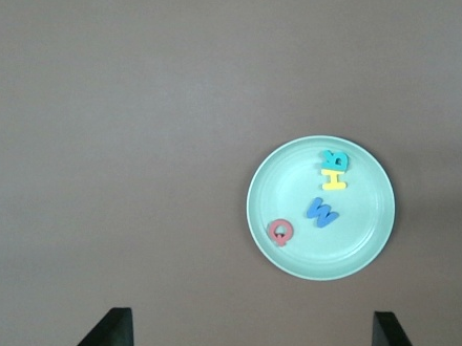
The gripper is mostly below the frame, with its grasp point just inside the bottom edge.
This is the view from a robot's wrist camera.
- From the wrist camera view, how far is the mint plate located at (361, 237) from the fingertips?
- It measures 41.9 centimetres.
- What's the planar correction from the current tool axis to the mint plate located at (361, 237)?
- Move 12.3 centimetres right and 5.4 centimetres down.
